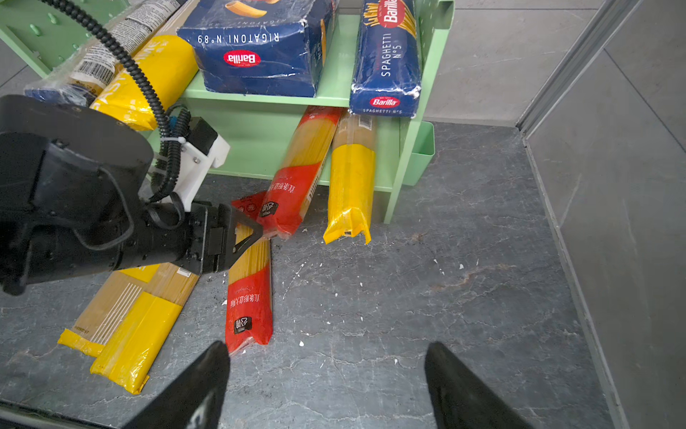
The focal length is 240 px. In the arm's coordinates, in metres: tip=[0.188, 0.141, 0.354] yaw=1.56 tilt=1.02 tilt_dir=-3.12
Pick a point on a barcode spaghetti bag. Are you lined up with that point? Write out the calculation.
Barcode spaghetti bag: at (296, 177)
Going straight down, the gripper lands at: (341, 369)
Offset right in the image ≈ -0.064 m
Offset up in the image ≈ 0.234 m
Image right, in the arm's axes = (cos(yaw), sin(yaw)) = (cos(1.56), sin(1.56)) = (0.011, 1.000)
Image up, in the arm's axes = (-sin(yaw), cos(yaw)) = (-1.000, 0.011)
Move = offset right × image right + offset up × image up = -0.064 × (0.011, 1.000) + 0.234 × (-1.000, 0.011) = (-0.235, -0.061) m
New position = tip + move = (0.188, 0.141) + (-0.235, -0.061) = (-0.047, 0.080) m
Distance to move = √((-0.235)² + (-0.061)²) = 0.243 m
Lined up (within 0.02 m)? 0.243 ≥ 0.02, so no
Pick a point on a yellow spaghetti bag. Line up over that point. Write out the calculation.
Yellow spaghetti bag: at (353, 157)
Going straight down, the gripper lands at: (341, 369)
Offset right in the image ≈ 0.026 m
Offset up in the image ≈ 0.269 m
Image right, in the arm's axes = (cos(yaw), sin(yaw)) = (cos(1.56), sin(1.56)) = (0.011, 1.000)
Image up, in the arm's axes = (-sin(yaw), cos(yaw)) = (-1.000, 0.011)
Move = offset right × image right + offset up × image up = 0.026 × (0.011, 1.000) + 0.269 × (-1.000, 0.011) = (-0.269, 0.029) m
New position = tip + move = (0.188, 0.141) + (-0.269, 0.029) = (-0.081, 0.170) m
Distance to move = √((-0.269)² + 0.029²) = 0.271 m
Lined up before the move (within 0.02 m)? 0.271 ≥ 0.02, so no
